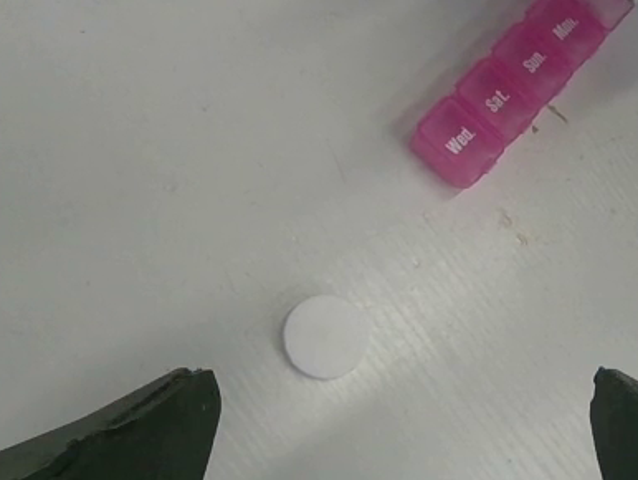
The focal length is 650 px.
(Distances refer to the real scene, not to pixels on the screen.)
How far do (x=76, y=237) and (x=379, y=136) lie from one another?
148 mm

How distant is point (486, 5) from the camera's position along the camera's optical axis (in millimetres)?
350

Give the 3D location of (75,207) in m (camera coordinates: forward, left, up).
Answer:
(0.307, 0.108, 0.014)

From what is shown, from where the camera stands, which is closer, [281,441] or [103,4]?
[281,441]

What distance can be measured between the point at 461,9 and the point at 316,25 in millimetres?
79

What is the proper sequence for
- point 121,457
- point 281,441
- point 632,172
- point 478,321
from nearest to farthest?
point 121,457
point 281,441
point 478,321
point 632,172

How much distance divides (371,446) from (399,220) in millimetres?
109

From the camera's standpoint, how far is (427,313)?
0.31 metres

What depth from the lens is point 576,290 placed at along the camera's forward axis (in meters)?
0.32

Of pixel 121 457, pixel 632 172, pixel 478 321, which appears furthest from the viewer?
pixel 632 172

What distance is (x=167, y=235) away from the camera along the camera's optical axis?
307 millimetres

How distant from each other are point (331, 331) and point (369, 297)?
0.082 feet

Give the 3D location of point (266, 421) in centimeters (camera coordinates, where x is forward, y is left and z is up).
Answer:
(29.3, 2.3, -8.2)

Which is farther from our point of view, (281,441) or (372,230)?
(372,230)

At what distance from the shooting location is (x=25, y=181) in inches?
12.09

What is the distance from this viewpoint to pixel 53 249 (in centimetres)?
30.2

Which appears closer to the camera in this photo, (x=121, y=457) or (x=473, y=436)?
(x=121, y=457)

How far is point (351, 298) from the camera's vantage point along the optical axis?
309 mm

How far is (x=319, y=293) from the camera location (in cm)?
30.8

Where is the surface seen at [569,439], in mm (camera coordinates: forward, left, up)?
(303, -125, -99)

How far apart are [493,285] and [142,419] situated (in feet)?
0.77

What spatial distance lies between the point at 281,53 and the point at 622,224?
0.644ft

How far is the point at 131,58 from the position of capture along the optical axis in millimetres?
324
